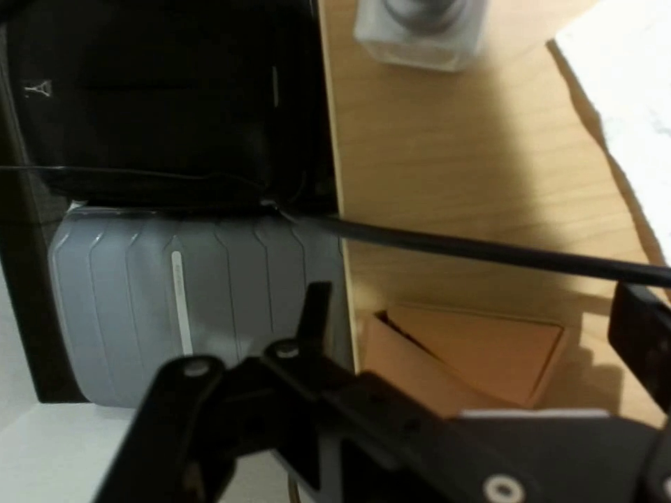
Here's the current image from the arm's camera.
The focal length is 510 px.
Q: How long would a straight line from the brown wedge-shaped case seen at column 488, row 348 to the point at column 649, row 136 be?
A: 9cm
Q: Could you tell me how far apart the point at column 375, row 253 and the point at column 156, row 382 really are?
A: 10cm
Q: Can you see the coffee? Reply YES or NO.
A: NO
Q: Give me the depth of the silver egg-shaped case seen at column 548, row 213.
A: There isn't a silver egg-shaped case in this view.
